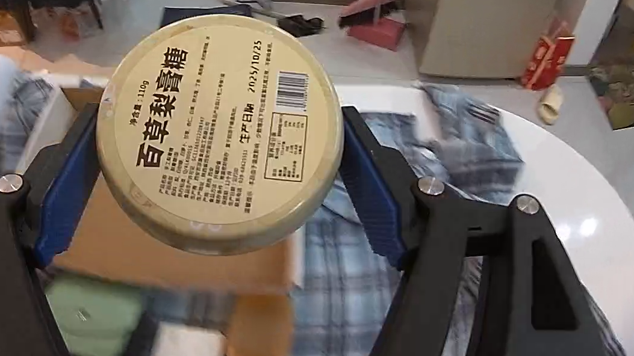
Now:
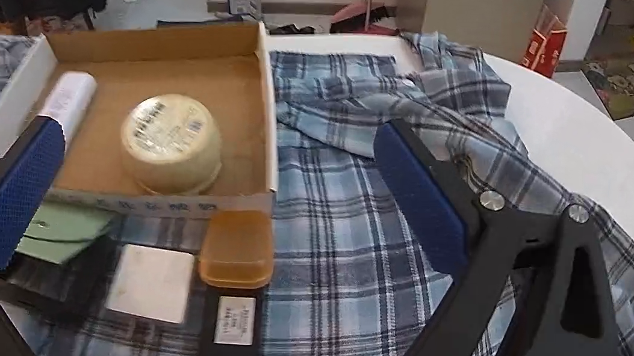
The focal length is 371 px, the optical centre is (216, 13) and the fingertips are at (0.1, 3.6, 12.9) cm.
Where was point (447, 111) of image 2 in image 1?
[462, 194]
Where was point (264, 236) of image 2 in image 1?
[284, 321]
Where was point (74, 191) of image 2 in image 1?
[107, 277]
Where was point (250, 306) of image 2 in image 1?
out of view
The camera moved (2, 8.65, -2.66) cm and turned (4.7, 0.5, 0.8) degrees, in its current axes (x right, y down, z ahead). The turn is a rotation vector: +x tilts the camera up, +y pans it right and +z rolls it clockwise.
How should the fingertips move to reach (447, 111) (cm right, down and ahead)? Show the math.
Same point in image 1: (462, 194)
Lens distortion: too large to triangulate
Depth ≈ 24.1 cm
Right of the camera ≈ 18.0 cm
Down from the camera ≈ 7.7 cm
Offset = (right, down, depth) − fingertips = (18.0, 7.7, 24.1) − (0.1, 3.6, 12.9) = (17.9, 4.1, 11.2) cm
Between the fingers? no
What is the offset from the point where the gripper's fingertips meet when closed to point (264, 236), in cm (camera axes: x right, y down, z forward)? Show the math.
Same point in image 1: (284, 321)
Lens distortion: too large to triangulate
Depth ≈ 18.8 cm
Right of the camera ≈ 2.8 cm
Down from the camera ≈ 13.1 cm
Offset = (right, down, depth) − fingertips = (2.8, 13.1, 18.8) − (0.1, 3.6, 12.9) = (2.7, 9.5, 5.9) cm
Between the fingers? no
